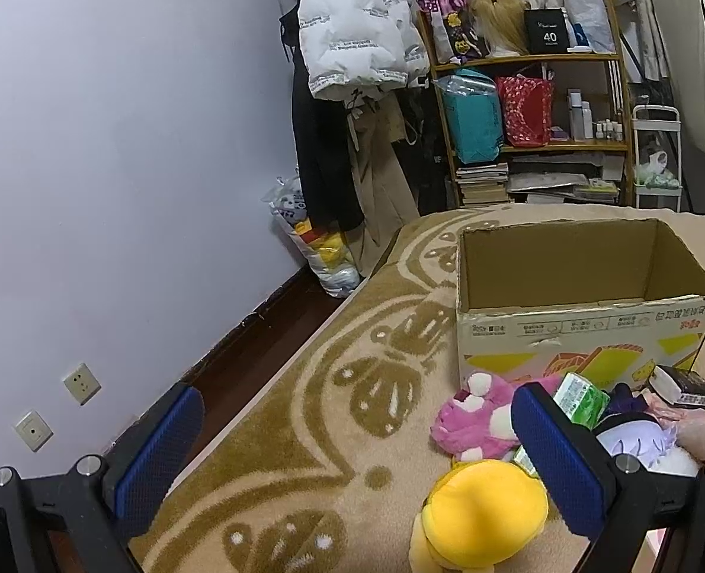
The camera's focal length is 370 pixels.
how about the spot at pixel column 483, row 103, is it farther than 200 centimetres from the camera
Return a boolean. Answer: False
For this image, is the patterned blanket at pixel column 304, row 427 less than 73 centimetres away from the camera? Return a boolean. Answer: True
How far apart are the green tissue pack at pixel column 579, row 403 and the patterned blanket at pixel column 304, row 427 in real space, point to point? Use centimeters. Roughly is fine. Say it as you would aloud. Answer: Twenty-six centimetres
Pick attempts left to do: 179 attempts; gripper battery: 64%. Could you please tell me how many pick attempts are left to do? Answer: 179 attempts
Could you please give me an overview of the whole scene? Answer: A gripper reaches over a bed covered with a beige and olive-brown blanket, where an open cardboard box sits near several soft toys and a green and white pack. Behind the bed, clothes hang beside a wooden shelf filled with bags, bottles and stacks of papers. A plain pale wall with two outlets is on the left.
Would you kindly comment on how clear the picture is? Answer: The scene is evenly lit and mostly clear, though fine details such as small print look soft.
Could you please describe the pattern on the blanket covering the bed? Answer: It has large curving olive-brown shapes with petal-like motifs and pale flecks on a beige background.
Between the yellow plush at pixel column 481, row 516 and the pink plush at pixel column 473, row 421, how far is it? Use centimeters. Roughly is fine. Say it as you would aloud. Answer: Eight centimetres
